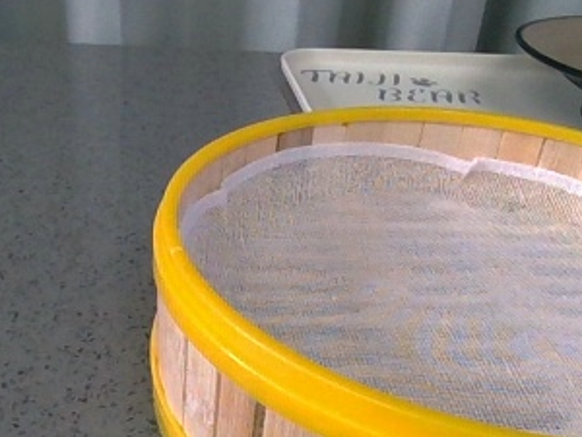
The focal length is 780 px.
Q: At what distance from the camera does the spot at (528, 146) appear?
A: The spot at (528, 146) sits about 35.5 centimeters away.
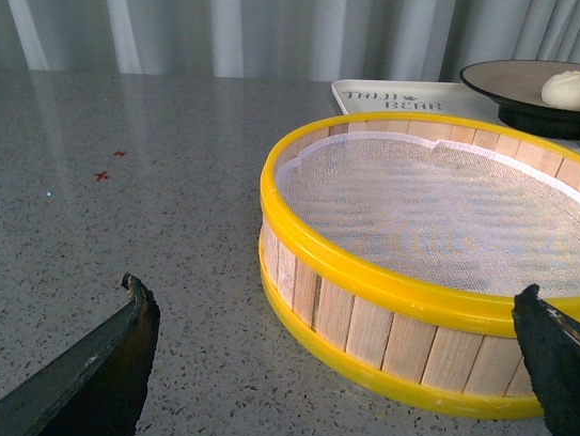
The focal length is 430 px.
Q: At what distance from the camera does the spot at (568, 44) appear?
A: The spot at (568, 44) sits about 63.9 centimeters away.
